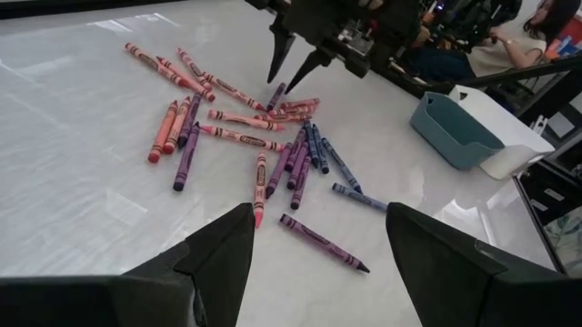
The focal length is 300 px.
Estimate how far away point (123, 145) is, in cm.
22.4
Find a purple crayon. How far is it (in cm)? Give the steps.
Location: (292, 223)
Opposite edges: (281, 217), (369, 271)
Apparent size = sqrt((369 - 281)^2 + (271 - 217)^2) = 103 px
Actual size: about 8.5 cm
Depth = focal length * actual size / apparent size = 300 * 8.5 / 103 = 24.8 cm
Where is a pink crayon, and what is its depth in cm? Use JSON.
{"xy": [227, 134], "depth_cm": 28.2}
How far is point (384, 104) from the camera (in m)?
0.563
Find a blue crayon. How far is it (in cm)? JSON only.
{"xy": [340, 189], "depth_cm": 30.4}
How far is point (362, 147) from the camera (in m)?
0.399
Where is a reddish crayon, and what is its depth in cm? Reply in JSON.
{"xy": [170, 114], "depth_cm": 25.8}
